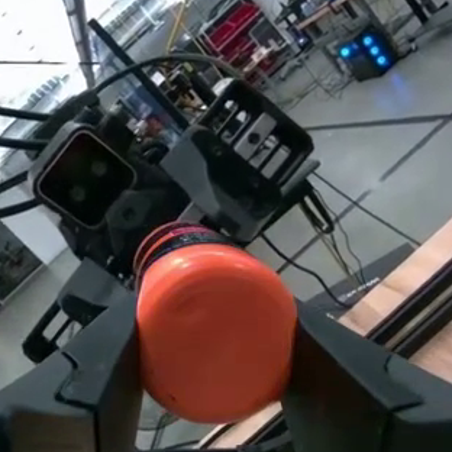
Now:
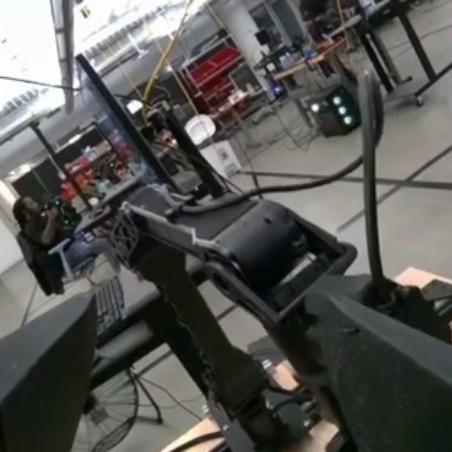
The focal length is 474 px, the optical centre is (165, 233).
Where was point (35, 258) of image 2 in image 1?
[79, 243]
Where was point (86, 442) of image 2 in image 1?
[152, 416]
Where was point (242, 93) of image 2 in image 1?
[265, 49]
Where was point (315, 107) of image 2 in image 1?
[344, 52]
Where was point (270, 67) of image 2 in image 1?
[291, 18]
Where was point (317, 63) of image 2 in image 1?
[342, 4]
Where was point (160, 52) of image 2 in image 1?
[175, 19]
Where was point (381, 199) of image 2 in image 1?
[427, 137]
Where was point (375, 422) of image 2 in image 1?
on the gripper
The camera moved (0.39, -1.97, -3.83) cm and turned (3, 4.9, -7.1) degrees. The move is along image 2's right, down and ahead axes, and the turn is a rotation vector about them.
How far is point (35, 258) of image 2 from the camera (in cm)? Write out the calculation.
Same point in image 1: (79, 243)
Lens distortion: small
Without the rotation = (79, 243) rotated by (-3, -4.9, 7.1) degrees = (34, 255)
Disparity in y = 255 − 258 = -3 px, too small to triangulate
Estimated depth ≈ 388.7 cm
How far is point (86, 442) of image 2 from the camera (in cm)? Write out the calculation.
Same point in image 1: (152, 416)
Lens distortion: small
Without the rotation = (152, 416) rotated by (-3, -4.9, 7.1) degrees = (86, 441)
Disparity in y = 441 − 442 = -1 px, too small to triangulate
Estimated depth ≈ 246.4 cm
